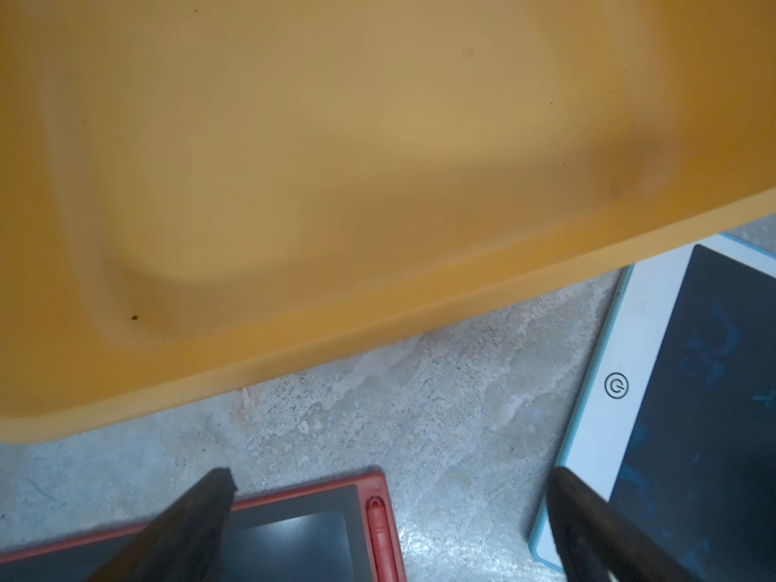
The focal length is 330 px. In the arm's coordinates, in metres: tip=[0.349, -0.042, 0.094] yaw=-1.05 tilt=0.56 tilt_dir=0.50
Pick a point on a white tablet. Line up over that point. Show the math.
White tablet: at (716, 431)
Where the gripper would land: (390, 409)
Gap right in the picture ≈ 0.170 m
Gap up in the picture ≈ -0.010 m
Picture right, in the arm's axes = (cos(yaw), sin(yaw)) = (cos(-1.05), sin(-1.05)) = (0.498, -0.867)
Picture up, in the arm's axes = (-sin(yaw), cos(yaw)) = (0.867, 0.498)
Move = gap right · picture right + gap up · picture up = 0.170 · (0.498, -0.867) + (-0.010) · (0.867, 0.498) = (0.076, -0.152) m
Target = tip + move = (0.349, -0.042) + (0.076, -0.152) = (0.425, -0.194) m
Length of the move = √(0.076² + (-0.152)²) = 0.170 m
Already lined up (within 0.02 m)? 0.170 ≥ 0.02, so no
